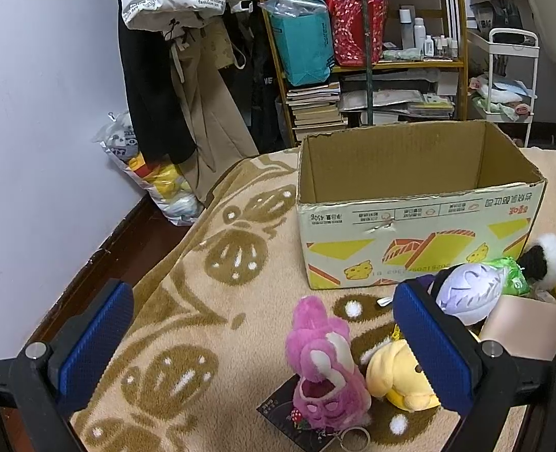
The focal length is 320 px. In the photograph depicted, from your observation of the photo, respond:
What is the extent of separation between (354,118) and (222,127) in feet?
1.615

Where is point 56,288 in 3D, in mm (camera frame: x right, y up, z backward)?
(-744, -236, -866)

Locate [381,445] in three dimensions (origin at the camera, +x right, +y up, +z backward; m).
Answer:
(0.085, -0.181, -0.203)

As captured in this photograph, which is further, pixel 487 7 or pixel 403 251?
pixel 487 7

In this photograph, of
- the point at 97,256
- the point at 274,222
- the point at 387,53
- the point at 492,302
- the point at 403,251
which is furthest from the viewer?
the point at 97,256

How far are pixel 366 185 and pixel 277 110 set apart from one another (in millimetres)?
820

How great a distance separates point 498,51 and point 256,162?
0.803 m

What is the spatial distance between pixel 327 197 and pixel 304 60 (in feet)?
2.351

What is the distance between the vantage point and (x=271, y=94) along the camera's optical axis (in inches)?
44.38

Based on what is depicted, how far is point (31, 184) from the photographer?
0.751 meters

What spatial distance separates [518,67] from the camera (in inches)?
33.53

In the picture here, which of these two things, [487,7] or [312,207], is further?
[487,7]

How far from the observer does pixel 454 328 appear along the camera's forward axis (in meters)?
0.077

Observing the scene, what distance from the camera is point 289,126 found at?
113.8cm

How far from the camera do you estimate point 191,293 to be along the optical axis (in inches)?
14.90

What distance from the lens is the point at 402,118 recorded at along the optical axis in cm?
107.1

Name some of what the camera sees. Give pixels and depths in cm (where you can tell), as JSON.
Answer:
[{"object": "open cardboard box", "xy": [417, 211], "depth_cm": 24.7}, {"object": "white-lilac plush", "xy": [471, 291], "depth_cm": 20.0}, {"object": "pink plush bear", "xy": [327, 375], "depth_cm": 19.7}, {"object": "yellow plush", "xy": [402, 378], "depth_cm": 21.2}, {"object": "black-and-white fluffy toy", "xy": [545, 260]}]

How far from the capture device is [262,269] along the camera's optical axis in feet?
1.258
